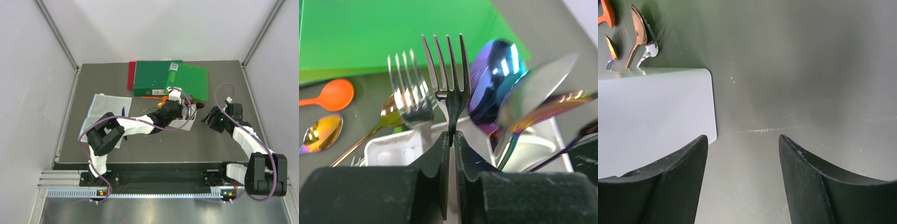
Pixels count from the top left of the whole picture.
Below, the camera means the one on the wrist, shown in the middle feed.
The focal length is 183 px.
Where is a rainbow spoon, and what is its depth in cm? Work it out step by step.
Position in the image: (320, 133)
Opposite edges: (311, 125), (329, 146)
Apparent size = √((329 − 311)² + (146 − 125)²) = 28 px
True size ≈ 3.1 cm
Depth = focal length × true size / apparent size = 183 × 3.1 / 28 = 20.3 cm
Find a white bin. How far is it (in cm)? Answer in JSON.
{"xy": [392, 147], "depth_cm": 17.9}
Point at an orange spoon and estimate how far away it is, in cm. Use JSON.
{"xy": [331, 94], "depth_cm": 22.7}
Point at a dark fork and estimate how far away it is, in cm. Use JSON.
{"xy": [458, 99], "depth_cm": 13.2}
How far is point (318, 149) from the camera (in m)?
0.208
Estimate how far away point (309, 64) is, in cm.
13.9
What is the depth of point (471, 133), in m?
0.152
